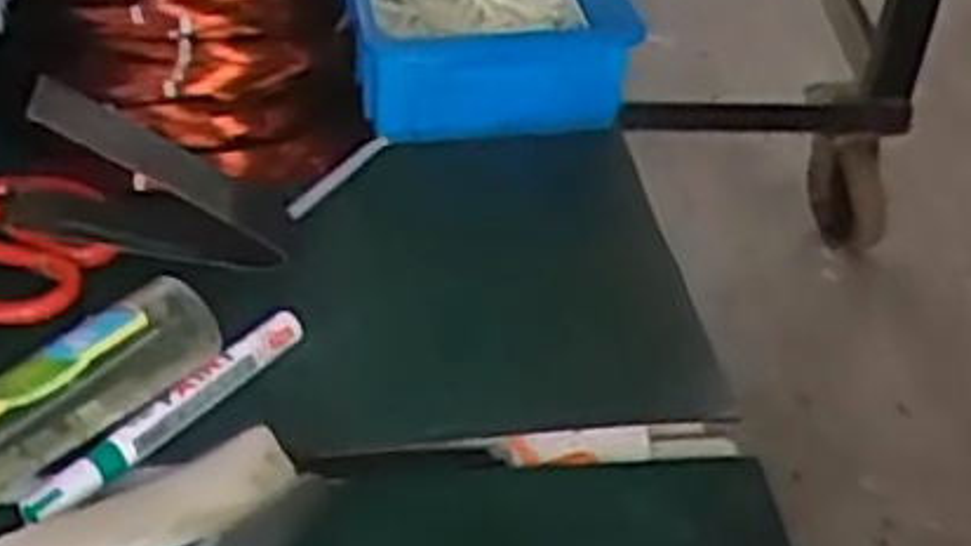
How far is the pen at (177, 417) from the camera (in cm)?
56.8
